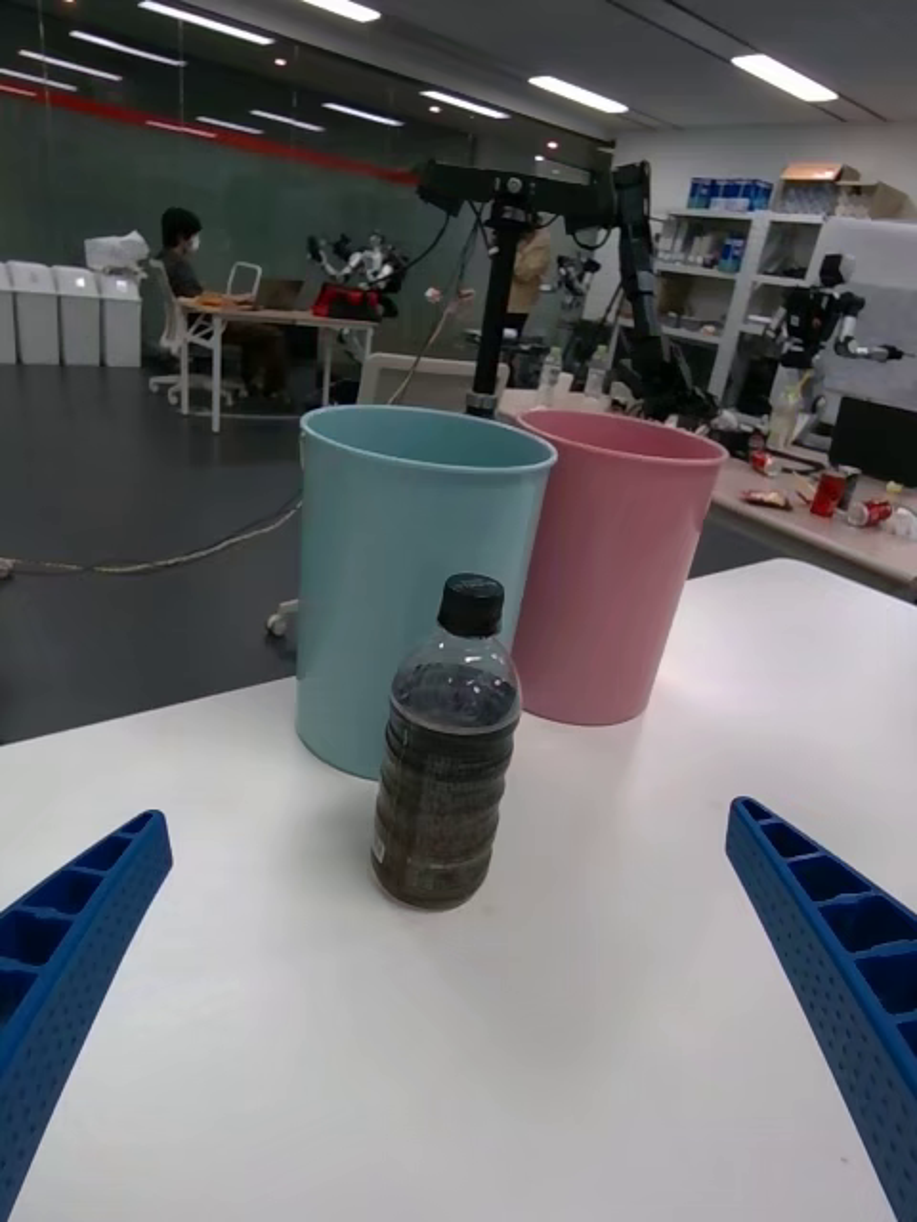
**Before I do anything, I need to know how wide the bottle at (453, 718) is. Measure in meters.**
0.065m.

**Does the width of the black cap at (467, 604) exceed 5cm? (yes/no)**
No.

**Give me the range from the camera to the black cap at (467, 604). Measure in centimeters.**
35.7cm.

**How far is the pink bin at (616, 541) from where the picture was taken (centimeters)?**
53.5cm.

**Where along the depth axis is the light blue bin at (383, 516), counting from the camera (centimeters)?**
42.6cm.

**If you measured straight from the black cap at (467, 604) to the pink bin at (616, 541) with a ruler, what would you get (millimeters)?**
215mm.

